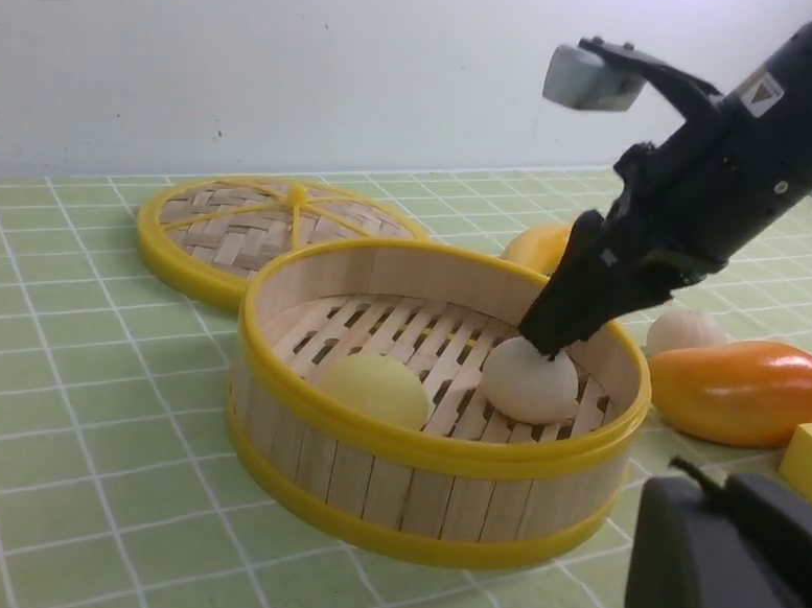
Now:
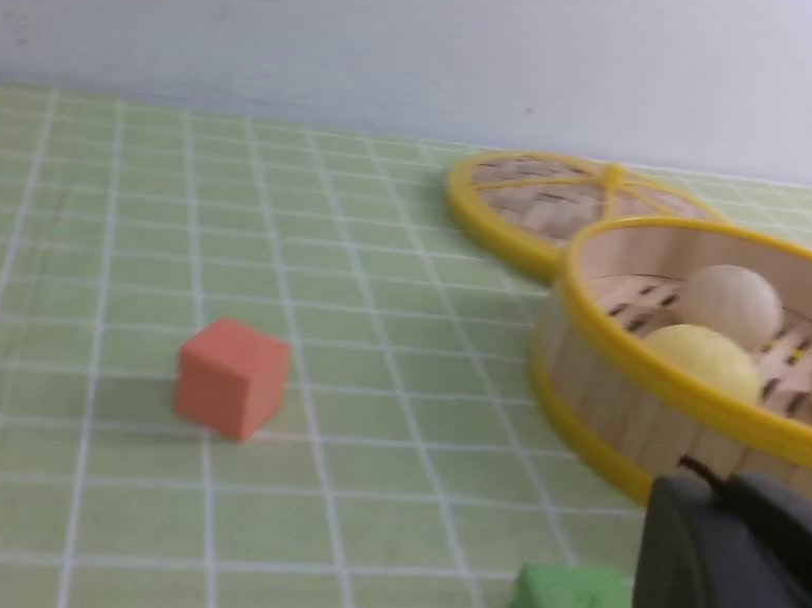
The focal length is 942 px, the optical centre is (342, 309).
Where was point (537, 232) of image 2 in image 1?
[229, 267]
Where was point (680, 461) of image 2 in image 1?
[361, 495]
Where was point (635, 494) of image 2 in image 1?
[330, 529]
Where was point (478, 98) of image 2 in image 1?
[161, 126]
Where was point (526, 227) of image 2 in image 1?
[218, 263]
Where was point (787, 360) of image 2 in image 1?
[458, 358]
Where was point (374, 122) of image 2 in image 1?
[57, 164]
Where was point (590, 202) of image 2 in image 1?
[279, 227]
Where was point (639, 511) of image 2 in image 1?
[335, 545]
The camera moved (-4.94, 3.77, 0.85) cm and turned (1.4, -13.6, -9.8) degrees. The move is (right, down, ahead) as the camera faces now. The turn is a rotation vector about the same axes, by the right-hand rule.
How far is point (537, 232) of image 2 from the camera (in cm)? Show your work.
Same point in image 1: (229, 267)
Lens distortion: small
With the camera's turn undone = (229, 267) rotated by (-1.4, 13.6, 9.8) degrees = (459, 291)
Disparity in x = 459 - 537 = -78 px
Pixels from centre = 459 - 342 = 117 px
Depth = (focal length · move right - pixels from centre · move ahead) / disparity = (942 · (-4.94) - 117 · 0.85) / (-78) = (-4653.48 - 99.45) / (-78) = -4752.93 / (-78) = 60.9 cm
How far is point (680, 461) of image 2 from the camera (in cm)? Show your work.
Same point in image 1: (361, 495)
Lens distortion: small
With the camera's turn undone = (361, 495) rotated by (-1.4, 13.6, 9.8) degrees = (554, 545)
Disparity in x = 554 - 680 = -126 px
Pixels from centre = 554 - 342 = 212 px
Depth = (focal length · move right - pixels from centre · move ahead) / disparity = (942 · (-4.94) - 212 · 0.85) / (-126) = (-4653.48 - 180.2) / (-126) = -4833.68 / (-126) = 38.4 cm
